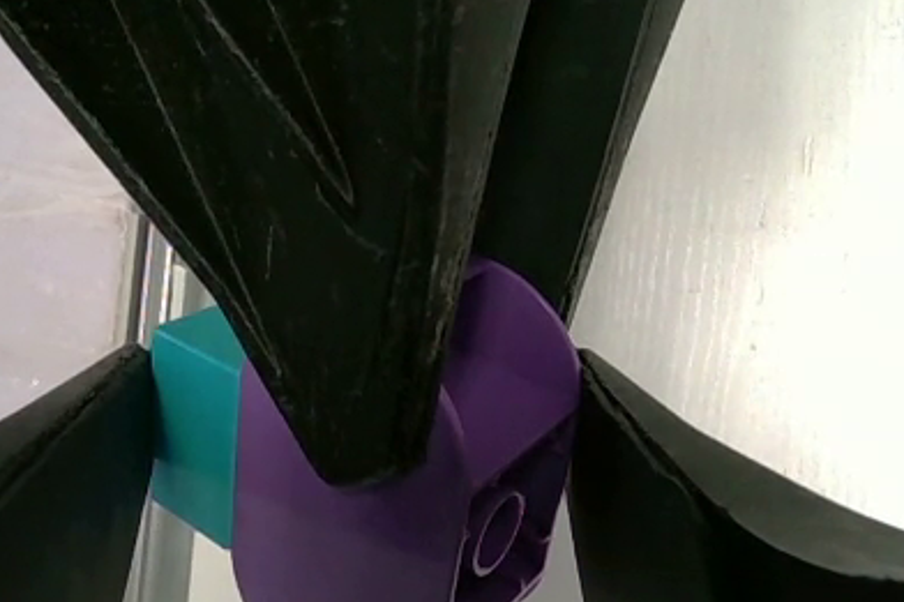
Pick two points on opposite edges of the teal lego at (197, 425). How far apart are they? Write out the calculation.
True size ≈ 3.4 cm
Edge pixels: (197, 312), (197, 529)
Size in the image = 529 − 312 = 217 px
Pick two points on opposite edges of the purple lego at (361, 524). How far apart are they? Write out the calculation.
True size ≈ 5.5 cm
Edge pixels: (237, 582), (573, 428)
Size in the image = √((573 − 237)² + (582 − 428)²) = 370 px
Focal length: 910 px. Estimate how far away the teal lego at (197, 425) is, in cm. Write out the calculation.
Depth = focal length × true size / size in the image = 910 × 3.4 / 217 = 14.3 cm
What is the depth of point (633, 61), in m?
0.117
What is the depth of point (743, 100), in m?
0.287
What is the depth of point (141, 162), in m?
0.102
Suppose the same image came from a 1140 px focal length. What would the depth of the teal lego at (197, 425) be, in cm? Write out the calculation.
Depth = focal length × true size / size in the image = 1140 × 3.4 / 217 = 17.9 cm
